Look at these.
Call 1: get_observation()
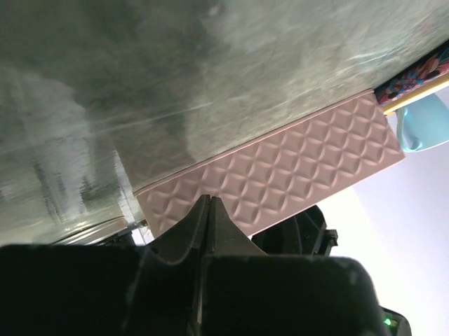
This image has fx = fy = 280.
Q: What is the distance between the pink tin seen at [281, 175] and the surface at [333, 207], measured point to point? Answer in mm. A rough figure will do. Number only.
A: 952
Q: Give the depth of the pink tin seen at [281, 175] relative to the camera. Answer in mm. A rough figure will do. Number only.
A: 162
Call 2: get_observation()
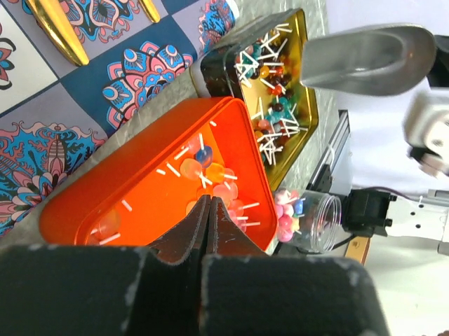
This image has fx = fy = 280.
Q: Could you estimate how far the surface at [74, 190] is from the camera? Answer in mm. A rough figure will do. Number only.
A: 186
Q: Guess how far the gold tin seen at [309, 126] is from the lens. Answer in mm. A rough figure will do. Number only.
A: 417
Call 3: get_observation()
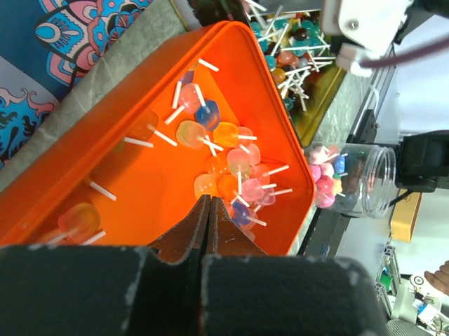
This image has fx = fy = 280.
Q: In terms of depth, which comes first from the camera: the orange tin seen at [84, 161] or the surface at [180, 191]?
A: orange tin seen at [84, 161]
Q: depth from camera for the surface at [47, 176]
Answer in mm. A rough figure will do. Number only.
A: 120
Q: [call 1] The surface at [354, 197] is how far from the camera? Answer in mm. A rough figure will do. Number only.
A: 1031
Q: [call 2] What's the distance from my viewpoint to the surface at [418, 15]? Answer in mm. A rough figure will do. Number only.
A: 514
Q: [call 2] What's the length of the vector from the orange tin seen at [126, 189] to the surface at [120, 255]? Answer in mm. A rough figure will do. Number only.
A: 147
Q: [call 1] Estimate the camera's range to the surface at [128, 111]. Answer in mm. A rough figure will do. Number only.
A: 57
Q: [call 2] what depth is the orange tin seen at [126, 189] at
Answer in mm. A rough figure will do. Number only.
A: 172
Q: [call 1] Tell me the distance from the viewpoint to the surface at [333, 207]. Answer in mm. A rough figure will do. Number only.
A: 1025
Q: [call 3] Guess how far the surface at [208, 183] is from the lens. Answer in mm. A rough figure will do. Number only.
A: 233
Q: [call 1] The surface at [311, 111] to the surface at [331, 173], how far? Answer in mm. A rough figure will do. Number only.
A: 40
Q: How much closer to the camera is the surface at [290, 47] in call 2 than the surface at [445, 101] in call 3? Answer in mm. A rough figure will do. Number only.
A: 282
